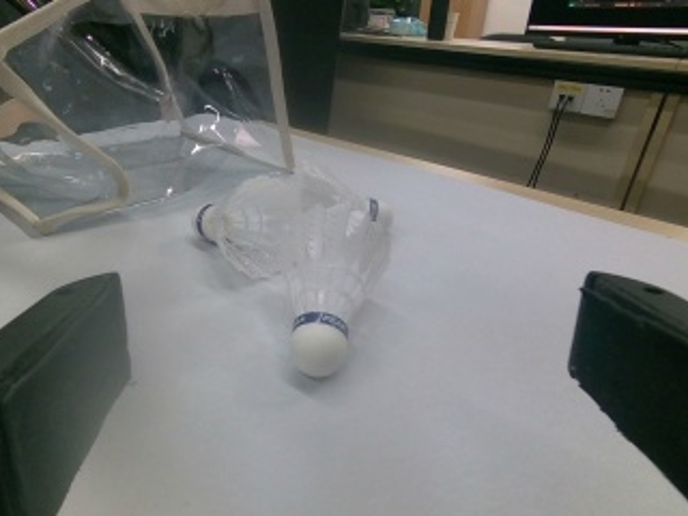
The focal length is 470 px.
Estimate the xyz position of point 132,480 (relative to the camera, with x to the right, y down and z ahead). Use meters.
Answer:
(-0.074, 0.078, 0.157)

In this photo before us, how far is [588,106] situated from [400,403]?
1490mm

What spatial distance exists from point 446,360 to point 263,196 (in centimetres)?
14.9

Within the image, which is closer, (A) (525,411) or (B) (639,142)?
(A) (525,411)

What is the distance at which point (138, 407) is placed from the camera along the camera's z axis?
18.6cm

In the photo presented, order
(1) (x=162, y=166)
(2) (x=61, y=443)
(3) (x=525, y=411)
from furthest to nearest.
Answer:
(1) (x=162, y=166) > (3) (x=525, y=411) > (2) (x=61, y=443)

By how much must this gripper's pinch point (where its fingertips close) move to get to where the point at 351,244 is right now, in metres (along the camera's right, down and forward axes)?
(0.004, -0.013, 0.120)

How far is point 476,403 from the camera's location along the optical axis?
20.8cm

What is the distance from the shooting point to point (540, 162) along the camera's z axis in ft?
5.116

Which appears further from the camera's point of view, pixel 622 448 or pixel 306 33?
pixel 306 33

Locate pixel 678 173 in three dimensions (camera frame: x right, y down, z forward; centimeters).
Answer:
(92.9, -23.7, 137.4)

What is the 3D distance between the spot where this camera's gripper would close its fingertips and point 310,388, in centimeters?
10.7

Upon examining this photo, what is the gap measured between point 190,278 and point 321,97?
98.0 cm

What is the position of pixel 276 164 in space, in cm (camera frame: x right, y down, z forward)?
(-6.9, -9.4, 46.8)

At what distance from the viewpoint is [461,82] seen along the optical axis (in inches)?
63.83

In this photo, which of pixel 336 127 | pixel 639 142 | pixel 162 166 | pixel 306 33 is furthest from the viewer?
pixel 336 127

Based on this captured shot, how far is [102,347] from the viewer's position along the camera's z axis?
0.075 metres

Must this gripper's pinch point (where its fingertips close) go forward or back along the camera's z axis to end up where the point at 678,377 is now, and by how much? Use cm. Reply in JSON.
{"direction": "back", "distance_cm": 4.1}

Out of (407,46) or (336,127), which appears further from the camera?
(336,127)

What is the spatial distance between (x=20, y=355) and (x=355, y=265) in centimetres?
17.9

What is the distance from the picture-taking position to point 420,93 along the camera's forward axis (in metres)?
1.720

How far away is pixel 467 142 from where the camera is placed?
167.8cm

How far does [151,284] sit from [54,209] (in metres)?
0.143

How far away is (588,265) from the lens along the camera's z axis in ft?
1.099

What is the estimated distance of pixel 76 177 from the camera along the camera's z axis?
1.349 feet

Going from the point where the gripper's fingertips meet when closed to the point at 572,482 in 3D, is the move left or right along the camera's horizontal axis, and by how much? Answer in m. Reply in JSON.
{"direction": "right", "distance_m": 0.083}

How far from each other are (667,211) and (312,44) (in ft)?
3.674
